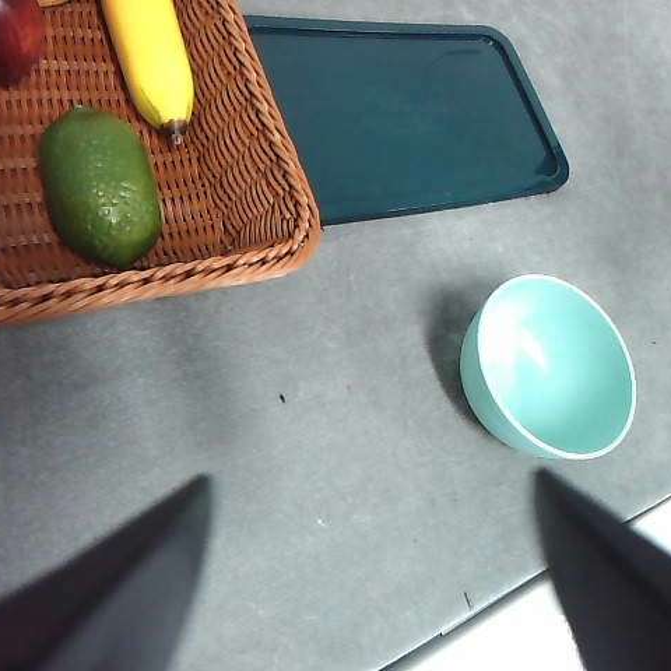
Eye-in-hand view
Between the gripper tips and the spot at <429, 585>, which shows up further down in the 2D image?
The spot at <429, 585>
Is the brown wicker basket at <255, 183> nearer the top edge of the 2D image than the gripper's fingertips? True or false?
True
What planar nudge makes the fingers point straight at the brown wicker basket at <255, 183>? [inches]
2.7in left / 1.0in up
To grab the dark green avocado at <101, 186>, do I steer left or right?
Left
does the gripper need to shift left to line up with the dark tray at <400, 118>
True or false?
False
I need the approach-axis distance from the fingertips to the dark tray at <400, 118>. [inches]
About 16.0in
